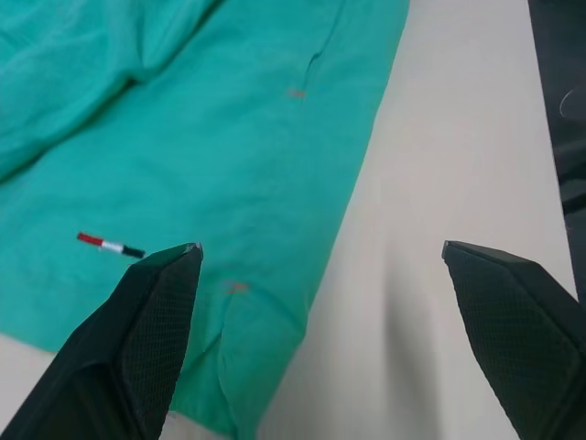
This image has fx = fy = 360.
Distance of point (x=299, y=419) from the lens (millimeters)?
120 millimeters
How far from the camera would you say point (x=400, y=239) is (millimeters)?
150 millimeters
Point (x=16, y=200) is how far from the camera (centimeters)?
16 centimeters
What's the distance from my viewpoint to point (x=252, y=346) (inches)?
5 inches
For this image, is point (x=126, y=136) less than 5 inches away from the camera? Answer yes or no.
no
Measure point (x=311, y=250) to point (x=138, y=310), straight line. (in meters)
0.09 meters
